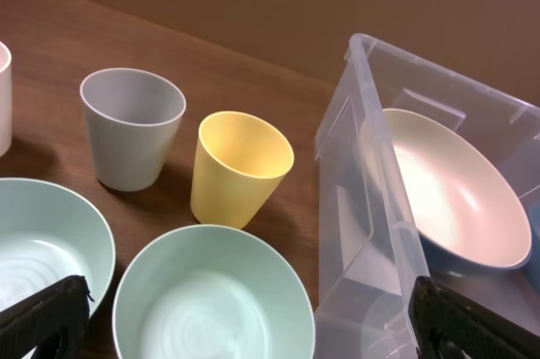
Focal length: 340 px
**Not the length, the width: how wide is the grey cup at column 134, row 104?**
Just about 6.9 centimeters.

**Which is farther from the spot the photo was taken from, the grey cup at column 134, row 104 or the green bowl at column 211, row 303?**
I'd go with the grey cup.

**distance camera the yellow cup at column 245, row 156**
About 30.2 centimeters.

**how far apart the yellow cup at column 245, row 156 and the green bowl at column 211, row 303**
They're about 12.7 centimeters apart.

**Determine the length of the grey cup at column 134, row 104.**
About 10.0 centimeters, I think.

